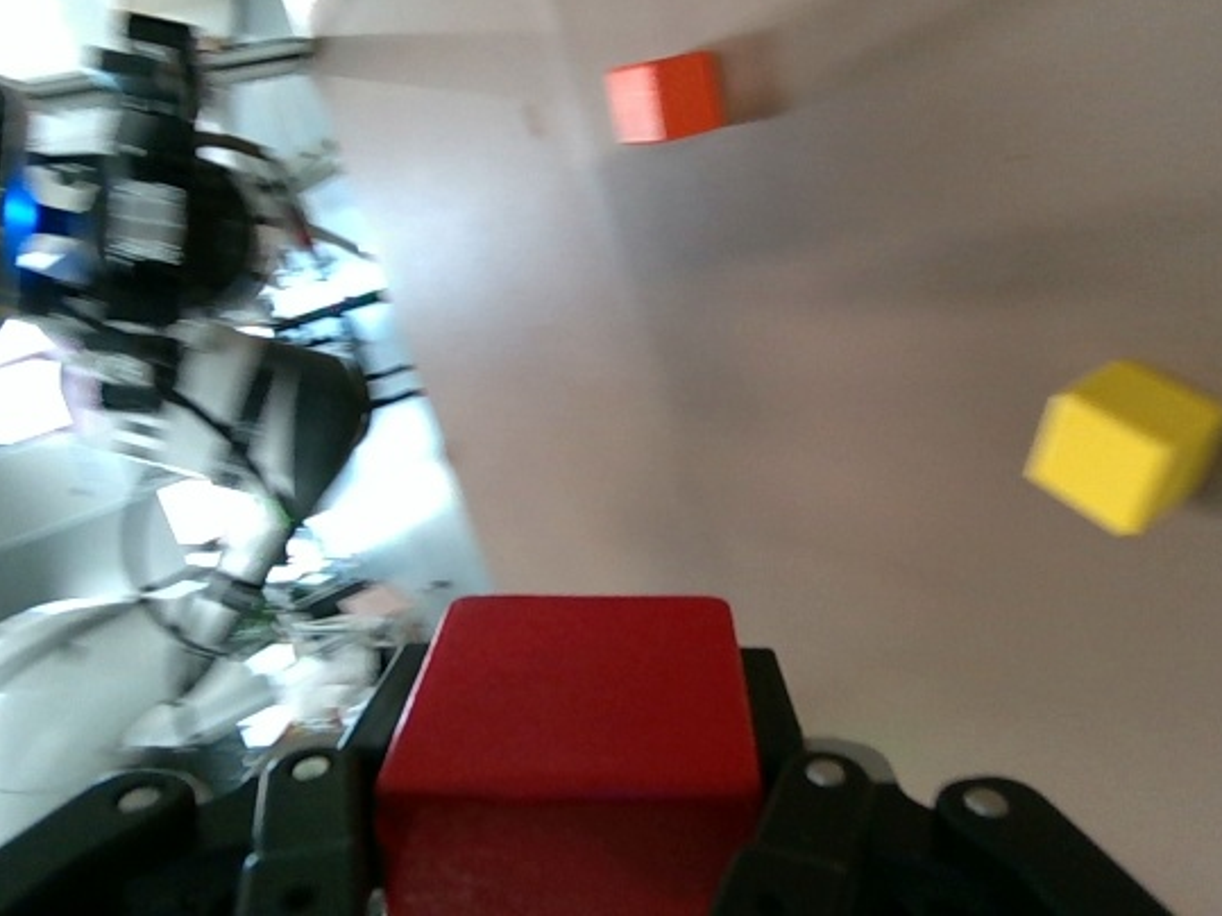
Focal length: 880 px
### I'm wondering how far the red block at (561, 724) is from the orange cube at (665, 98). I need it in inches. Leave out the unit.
19

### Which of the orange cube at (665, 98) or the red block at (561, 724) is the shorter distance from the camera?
red block

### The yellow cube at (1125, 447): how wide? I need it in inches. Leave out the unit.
3

